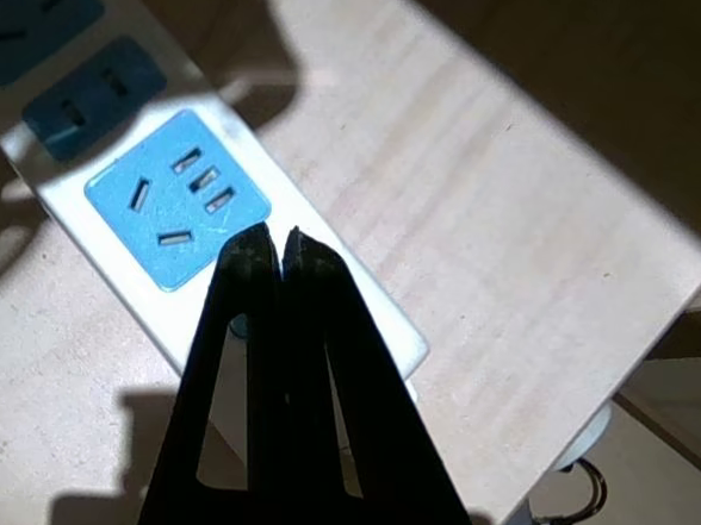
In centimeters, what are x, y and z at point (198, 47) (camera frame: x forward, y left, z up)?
(20.0, 4.1, 5.7)

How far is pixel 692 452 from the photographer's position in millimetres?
901

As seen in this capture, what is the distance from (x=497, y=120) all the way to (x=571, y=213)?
29 millimetres

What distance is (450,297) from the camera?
19.6 centimetres

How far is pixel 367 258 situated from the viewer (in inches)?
7.73

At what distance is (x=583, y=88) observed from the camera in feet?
0.674

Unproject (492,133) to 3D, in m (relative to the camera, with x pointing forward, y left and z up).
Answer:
(0.202, -0.034, 0.032)

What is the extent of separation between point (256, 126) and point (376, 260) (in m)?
0.046

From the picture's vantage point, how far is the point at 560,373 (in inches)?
7.72

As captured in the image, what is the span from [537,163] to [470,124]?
0.75 inches

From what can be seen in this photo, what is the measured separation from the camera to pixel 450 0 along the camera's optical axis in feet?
0.677

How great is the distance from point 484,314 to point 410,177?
0.039 m

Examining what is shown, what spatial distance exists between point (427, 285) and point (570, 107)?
0.188 ft

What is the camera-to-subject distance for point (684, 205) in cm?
20.3

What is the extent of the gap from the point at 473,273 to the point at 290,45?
0.247 feet

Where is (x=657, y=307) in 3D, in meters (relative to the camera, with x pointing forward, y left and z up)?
(0.199, -0.072, -0.011)

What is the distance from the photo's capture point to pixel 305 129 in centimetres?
19.9

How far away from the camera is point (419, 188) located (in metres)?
0.199
